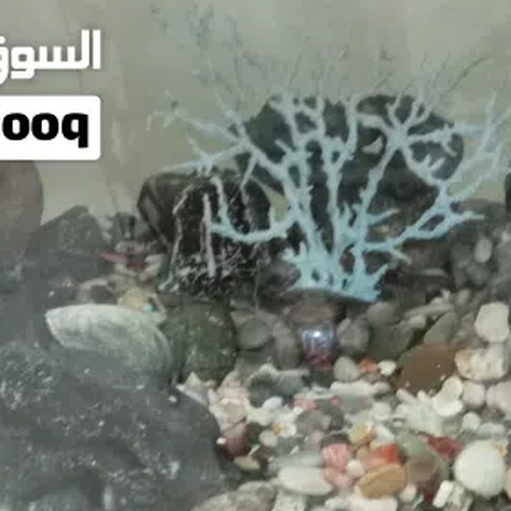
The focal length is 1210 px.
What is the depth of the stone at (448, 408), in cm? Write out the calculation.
Opposite edges: (432, 406), (464, 406)
Actual span ~ 2.0 cm
Apparent span = 464 - 432 = 32 px
Distance from the camera = focal length * actual span / apparent span = 1210 * 2.0 / 32 = 75.6 cm
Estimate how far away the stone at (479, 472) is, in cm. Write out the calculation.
Opposite edges: (481, 440), (482, 497)
Actual span ~ 3.3 cm
Apparent span = sqrt((482 - 481)**2 + (497 - 440)**2) = 57 px
Distance from the camera = focal length * actual span / apparent span = 1210 * 3.3 / 57 = 70.1 cm
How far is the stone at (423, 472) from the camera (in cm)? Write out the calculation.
Opposite edges: (406, 472), (447, 472)
Actual span ~ 2.4 cm
Apparent span = 447 - 406 = 41 px
Distance from the camera = focal length * actual span / apparent span = 1210 * 2.4 / 41 = 70.8 cm
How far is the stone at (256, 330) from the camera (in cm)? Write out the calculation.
Opposite edges: (254, 314), (254, 350)
Actual span ~ 2.3 cm
Apparent span = 350 - 314 = 36 px
Distance from the camera = focal length * actual span / apparent span = 1210 * 2.3 / 36 = 77.3 cm
